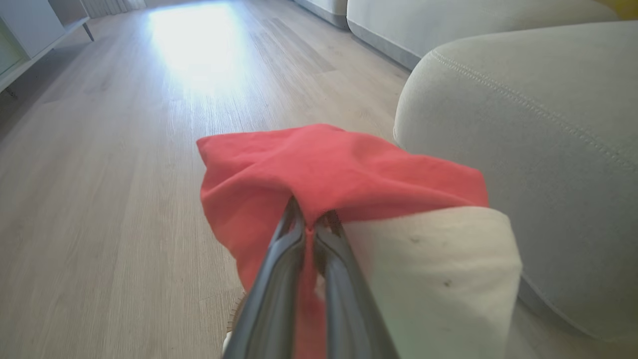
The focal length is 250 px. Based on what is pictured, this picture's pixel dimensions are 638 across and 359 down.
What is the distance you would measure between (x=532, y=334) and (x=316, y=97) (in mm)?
967

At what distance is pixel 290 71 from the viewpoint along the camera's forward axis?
125.5 cm

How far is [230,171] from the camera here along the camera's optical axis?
0.392ft

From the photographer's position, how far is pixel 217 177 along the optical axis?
0.124 metres

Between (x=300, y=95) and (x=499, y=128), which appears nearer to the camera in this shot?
(x=499, y=128)

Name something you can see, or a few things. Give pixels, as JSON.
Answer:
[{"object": "clothing", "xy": [359, 174]}]

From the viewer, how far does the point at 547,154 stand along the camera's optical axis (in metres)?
0.319

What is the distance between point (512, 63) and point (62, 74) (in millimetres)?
2097

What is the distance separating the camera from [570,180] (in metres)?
0.298

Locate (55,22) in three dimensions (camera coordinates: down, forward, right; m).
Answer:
(-0.835, 1.265, -1.461)

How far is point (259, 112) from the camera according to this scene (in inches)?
38.66

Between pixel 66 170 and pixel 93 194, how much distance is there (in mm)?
201

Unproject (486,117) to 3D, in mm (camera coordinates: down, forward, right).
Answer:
(-89, 393, 276)

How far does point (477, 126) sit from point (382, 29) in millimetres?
1045

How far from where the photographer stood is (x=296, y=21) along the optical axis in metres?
1.903

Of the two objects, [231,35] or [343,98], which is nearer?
[343,98]

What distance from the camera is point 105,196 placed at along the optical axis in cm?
69.4

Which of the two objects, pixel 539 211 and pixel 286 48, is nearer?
pixel 539 211
